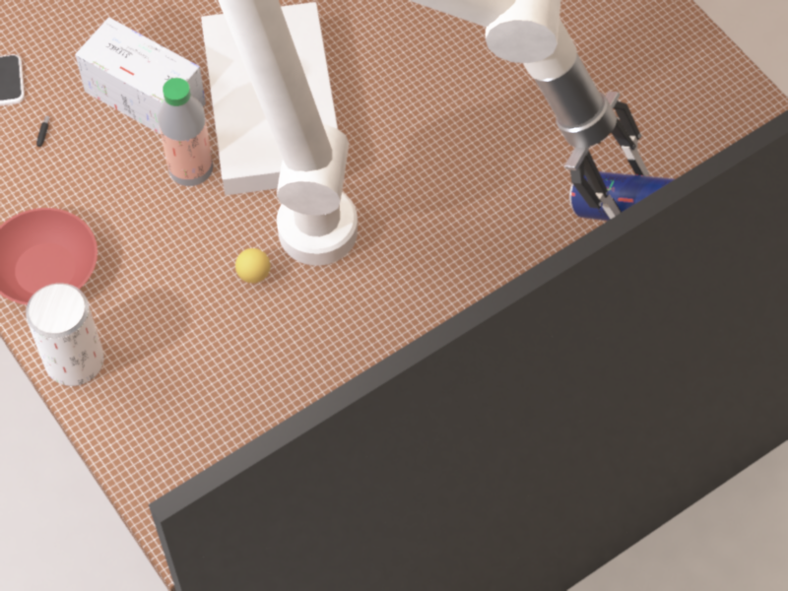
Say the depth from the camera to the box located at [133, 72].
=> 7.0 ft
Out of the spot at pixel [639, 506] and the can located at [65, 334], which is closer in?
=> the can located at [65, 334]
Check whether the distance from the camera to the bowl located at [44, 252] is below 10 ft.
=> yes
